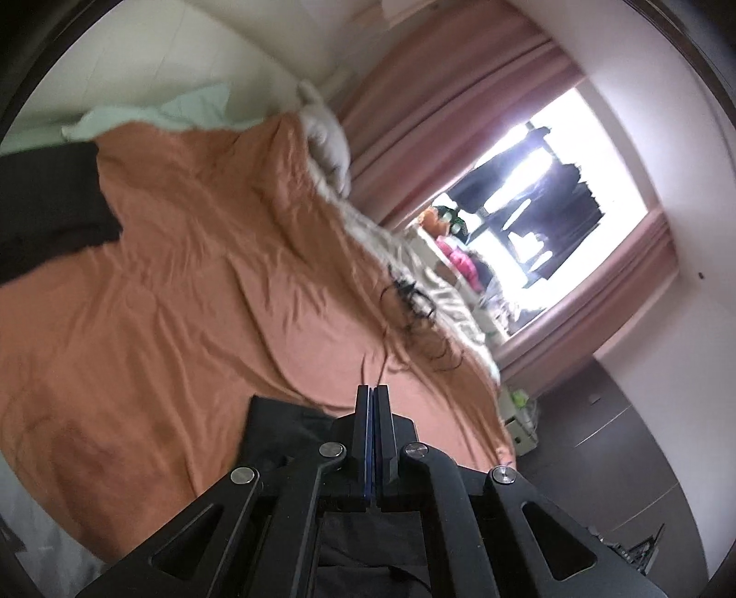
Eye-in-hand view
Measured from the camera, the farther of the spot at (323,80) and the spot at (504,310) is the spot at (504,310).
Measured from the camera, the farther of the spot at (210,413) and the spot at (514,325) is the spot at (514,325).
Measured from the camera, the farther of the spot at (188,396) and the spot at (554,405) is the spot at (554,405).
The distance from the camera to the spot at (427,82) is 1.20 metres.
